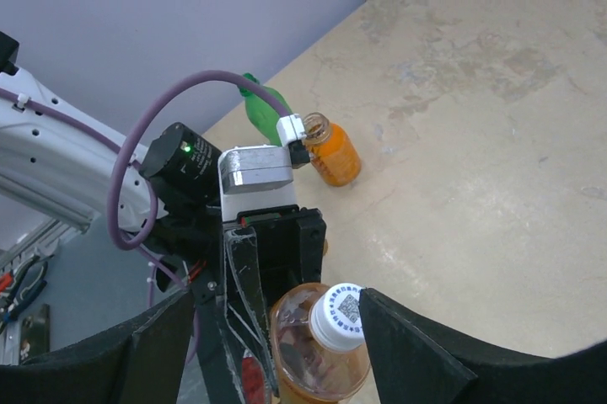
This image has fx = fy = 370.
Does the white cap at [336, 323] miss out on being the more distant of it and the green bottle at [264, 117] from the lens? Yes
Reading the image from its top edge downward, does the white cap at [336, 323] come after the green bottle at [264, 117]? Yes
In top-left-origin pixel coordinates, would checking whether the y of the green bottle at [264, 117] exceeds the y of the white cap at [336, 323] return true? No
